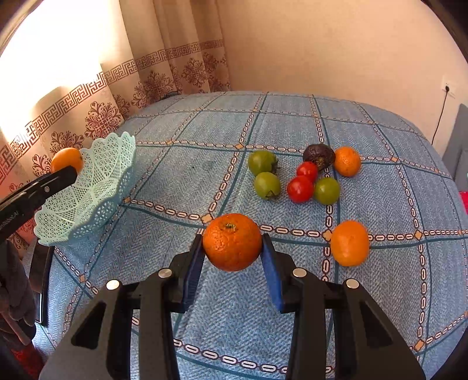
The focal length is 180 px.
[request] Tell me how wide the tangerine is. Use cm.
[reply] 3.6cm.
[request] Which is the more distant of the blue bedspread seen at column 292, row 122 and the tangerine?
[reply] The blue bedspread.
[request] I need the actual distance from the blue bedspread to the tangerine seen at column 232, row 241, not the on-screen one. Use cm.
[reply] 26.7cm.
